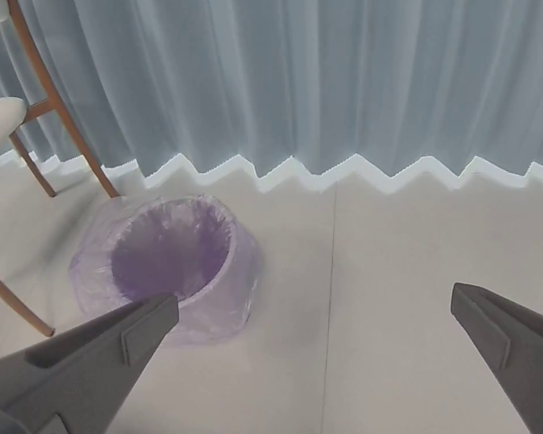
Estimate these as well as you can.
**Which object lies further away from the lens, the point at (411, 143) or the point at (47, 75)?**
The point at (411, 143)

**Measure the straight-line distance from the point at (516, 223) to the point at (47, 75).**
~1.223m

**what is distance between the point at (411, 143) and the point at (107, 124)**
~0.933m

**What is the depth value of the point at (107, 124)?**
~0.885m

**Given the point at (122, 170) and the point at (202, 17), return the one farther from the camera.**
The point at (122, 170)

**What distance separates the point at (346, 91) from the camera?**
~0.684m

**From the camera, how far is the point at (516, 223)?**
~0.627m

